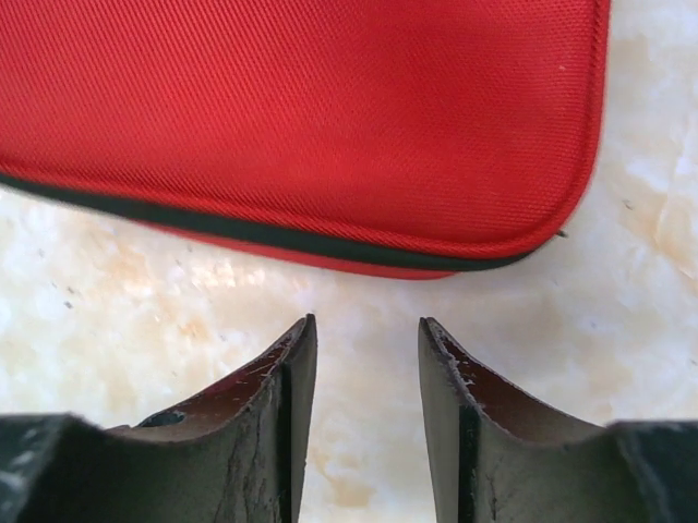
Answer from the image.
| the spot at <354, 129> observed depth | 151 mm |
| nearer the camera, the spot at <13, 169> or the spot at <5, 222> | The spot at <13, 169> |
| the spot at <24, 174> z distance from camera | 153 mm |
| depth at the spot at <553, 144> | 147 mm |
| farther one between the spot at <80, 320> and the spot at <406, 215> | The spot at <80, 320> |
